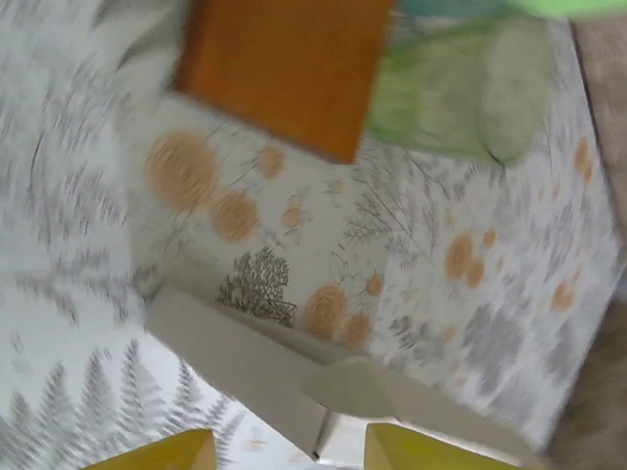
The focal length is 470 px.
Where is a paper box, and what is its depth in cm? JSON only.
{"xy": [319, 392], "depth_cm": 15.2}
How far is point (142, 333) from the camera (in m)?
0.247
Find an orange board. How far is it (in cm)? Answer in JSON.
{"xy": [284, 60], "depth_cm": 24.1}
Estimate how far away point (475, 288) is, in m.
0.468
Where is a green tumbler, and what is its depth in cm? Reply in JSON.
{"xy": [462, 92], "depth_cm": 23.9}
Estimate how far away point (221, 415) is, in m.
0.295
